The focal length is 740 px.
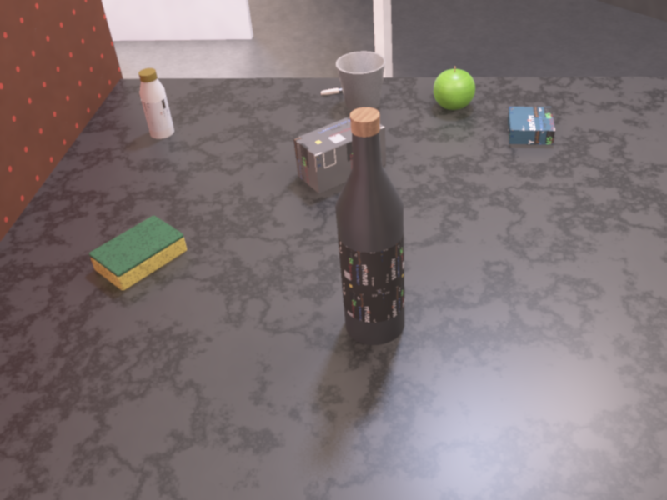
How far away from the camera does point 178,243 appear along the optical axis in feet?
3.50

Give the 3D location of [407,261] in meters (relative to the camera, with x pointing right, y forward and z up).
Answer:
(0.103, 1.035, -0.016)

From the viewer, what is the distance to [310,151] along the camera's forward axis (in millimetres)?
1138

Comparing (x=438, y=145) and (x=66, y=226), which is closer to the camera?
(x=66, y=226)

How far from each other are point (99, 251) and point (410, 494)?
0.56 m

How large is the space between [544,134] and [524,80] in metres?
0.23

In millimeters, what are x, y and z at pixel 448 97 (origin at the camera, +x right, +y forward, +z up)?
(201, 1305, 267)

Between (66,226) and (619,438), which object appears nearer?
(619,438)

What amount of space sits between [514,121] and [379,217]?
1.789 ft

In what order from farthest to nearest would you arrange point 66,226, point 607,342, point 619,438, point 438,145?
point 438,145 → point 66,226 → point 607,342 → point 619,438

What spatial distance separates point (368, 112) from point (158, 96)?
64.4 centimetres

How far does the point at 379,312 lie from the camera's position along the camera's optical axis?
88.2 cm

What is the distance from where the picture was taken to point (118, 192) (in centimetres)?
121.5

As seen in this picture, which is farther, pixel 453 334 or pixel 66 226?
pixel 66 226

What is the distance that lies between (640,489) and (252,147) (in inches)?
32.48

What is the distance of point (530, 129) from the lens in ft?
4.01

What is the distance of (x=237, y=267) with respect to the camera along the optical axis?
104.9 cm

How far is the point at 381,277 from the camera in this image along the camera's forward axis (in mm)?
848

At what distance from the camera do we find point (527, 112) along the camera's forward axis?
126.3 cm

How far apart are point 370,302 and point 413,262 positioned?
17.8cm

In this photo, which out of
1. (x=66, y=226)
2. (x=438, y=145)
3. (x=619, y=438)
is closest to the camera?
(x=619, y=438)

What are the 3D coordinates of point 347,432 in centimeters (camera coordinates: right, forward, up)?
(1.5, 82.2, -20.1)

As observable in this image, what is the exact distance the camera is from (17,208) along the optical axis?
1.18 metres
